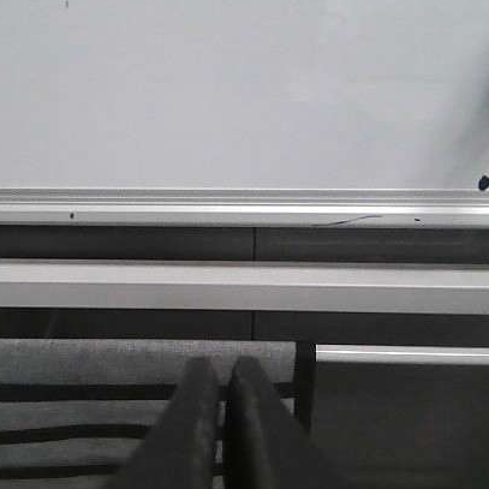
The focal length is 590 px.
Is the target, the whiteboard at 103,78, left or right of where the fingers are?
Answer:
Left, I think.
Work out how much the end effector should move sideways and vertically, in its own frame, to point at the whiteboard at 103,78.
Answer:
Move 0.048 m left and 0.044 m up.
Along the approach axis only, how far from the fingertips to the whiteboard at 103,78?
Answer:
Estimated 0.164 m.
